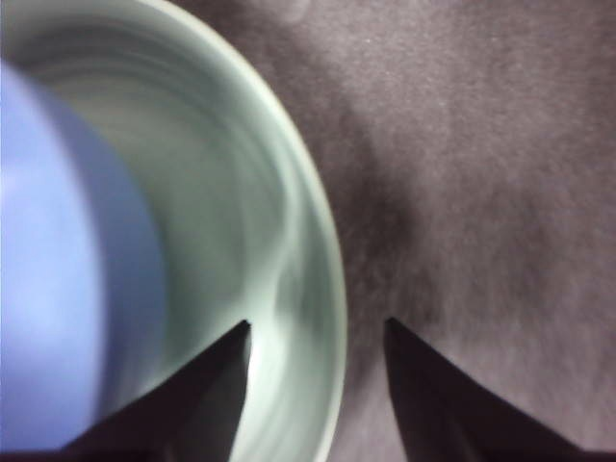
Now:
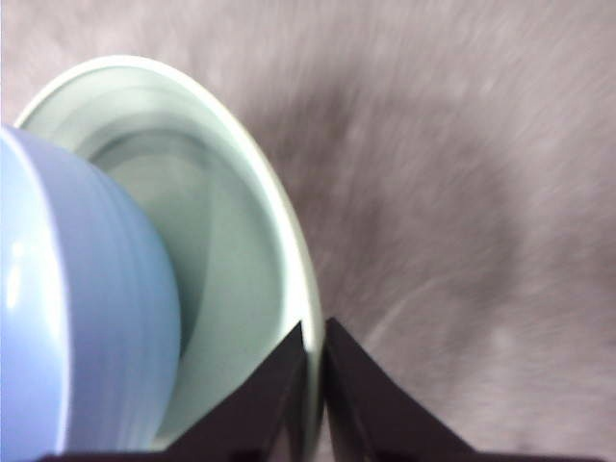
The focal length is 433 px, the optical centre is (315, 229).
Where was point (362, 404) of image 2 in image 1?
on the gripper
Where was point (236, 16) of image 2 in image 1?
out of view
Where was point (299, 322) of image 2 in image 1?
moved
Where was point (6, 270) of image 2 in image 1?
out of view
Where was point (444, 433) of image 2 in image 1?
on the gripper
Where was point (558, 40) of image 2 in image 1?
out of view
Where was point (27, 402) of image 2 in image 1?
out of view
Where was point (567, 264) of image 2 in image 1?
[136, 115]
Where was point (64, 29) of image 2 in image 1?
out of view
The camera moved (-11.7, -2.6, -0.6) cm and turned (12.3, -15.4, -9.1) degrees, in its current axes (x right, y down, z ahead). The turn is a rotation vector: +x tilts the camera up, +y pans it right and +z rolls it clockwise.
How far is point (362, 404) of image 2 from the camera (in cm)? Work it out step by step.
In image 1: it moves with the camera, so can't triangulate
Depth by eye ~ 7.8 cm
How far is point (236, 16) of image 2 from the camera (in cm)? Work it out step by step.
In image 1: out of view, so can't triangulate
Depth by eye ~ 31.4 cm
